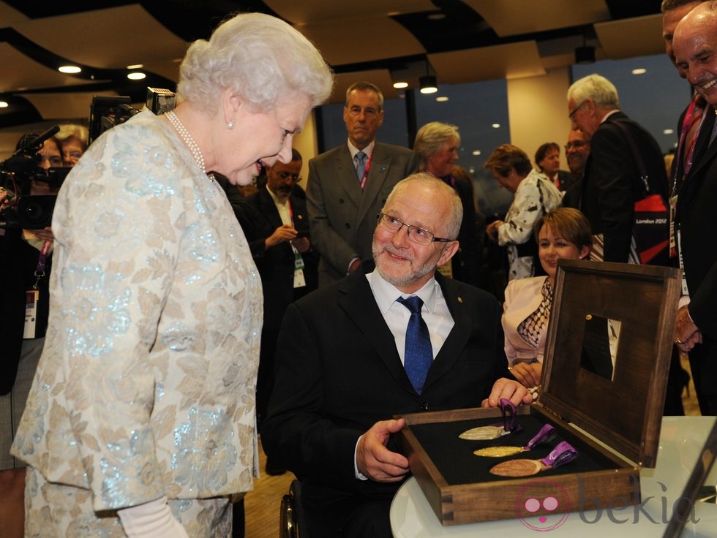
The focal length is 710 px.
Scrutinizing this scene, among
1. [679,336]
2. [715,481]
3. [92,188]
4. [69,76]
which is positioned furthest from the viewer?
[69,76]

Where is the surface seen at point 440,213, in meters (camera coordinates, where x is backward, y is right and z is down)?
(-2.18, 0.25, -0.17)

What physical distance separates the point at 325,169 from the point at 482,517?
2.87 metres

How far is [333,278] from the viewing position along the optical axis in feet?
12.1

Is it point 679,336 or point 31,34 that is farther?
point 31,34

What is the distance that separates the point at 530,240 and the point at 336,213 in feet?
3.59

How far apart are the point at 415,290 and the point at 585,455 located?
94cm

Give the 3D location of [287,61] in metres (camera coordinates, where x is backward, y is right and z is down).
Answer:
(-1.19, -0.12, -0.34)

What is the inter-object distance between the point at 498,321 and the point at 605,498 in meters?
1.04

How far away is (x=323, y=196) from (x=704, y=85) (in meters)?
2.05

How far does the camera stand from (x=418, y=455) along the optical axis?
1.28 metres

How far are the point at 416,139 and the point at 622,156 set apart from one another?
1505 mm

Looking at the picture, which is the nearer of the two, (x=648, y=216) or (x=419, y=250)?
(x=419, y=250)

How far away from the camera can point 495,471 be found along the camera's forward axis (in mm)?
1239

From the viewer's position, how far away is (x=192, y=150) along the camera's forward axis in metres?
1.21

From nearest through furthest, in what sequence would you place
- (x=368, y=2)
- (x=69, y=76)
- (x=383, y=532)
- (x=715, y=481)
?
(x=715, y=481) → (x=383, y=532) → (x=368, y=2) → (x=69, y=76)

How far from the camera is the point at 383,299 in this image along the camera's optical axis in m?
2.11

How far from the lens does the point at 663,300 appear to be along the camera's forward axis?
3.65ft

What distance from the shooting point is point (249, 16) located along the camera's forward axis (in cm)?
122

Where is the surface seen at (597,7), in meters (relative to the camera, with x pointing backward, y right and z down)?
(-6.89, 2.30, -2.52)

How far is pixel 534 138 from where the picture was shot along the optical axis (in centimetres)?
948

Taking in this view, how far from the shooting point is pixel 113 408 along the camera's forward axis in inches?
39.4

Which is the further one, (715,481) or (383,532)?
(383,532)
